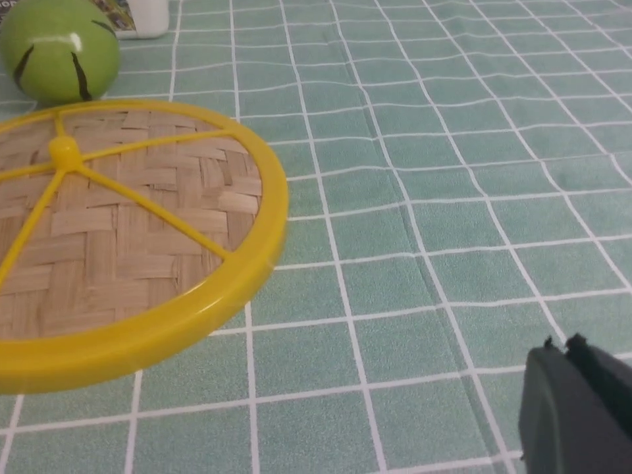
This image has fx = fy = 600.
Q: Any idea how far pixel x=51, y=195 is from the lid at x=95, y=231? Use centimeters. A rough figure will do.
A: about 4 centimeters
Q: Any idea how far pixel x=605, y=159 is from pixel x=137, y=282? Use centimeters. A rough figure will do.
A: about 26 centimeters
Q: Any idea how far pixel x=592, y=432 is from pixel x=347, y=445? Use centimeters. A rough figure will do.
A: about 13 centimeters
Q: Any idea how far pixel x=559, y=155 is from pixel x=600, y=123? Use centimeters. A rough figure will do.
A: about 5 centimeters
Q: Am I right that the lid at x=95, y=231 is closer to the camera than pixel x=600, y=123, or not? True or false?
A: true
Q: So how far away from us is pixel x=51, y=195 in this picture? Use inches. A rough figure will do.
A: about 11 inches
